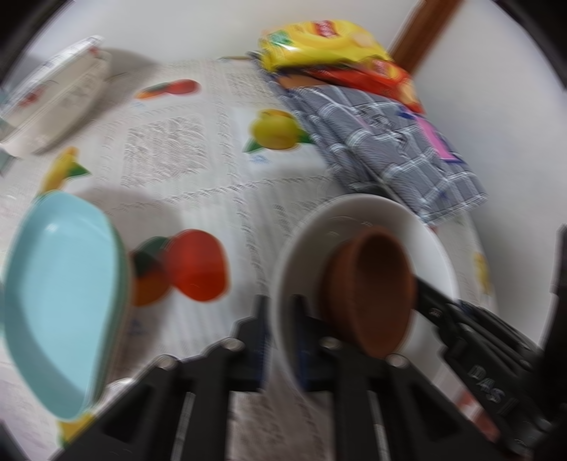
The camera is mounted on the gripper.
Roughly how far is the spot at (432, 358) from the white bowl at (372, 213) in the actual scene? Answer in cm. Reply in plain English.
The distance is about 10.3 cm.
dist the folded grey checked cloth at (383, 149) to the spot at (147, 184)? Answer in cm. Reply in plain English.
Looks like 20.0 cm.
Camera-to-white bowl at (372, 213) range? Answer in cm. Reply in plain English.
12.1 cm or so.
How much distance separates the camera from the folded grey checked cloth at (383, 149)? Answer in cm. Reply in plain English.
The depth is 15.8 cm.
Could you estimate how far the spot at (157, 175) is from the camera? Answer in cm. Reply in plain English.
It's about 15.7 cm away.
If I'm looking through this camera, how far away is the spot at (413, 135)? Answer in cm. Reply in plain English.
I'd say 22.3 cm.
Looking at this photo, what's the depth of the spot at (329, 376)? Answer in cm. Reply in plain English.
6.4 cm, roughly.
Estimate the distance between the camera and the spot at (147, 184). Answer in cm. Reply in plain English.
15.2 cm.
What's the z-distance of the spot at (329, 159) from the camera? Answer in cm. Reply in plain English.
Roughly 19.7 cm.
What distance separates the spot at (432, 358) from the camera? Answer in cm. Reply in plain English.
10.0 cm.
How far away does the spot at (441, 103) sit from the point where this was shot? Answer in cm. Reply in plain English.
It's 30.7 cm away.
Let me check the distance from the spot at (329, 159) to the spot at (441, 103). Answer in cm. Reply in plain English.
Roughly 41.3 cm.
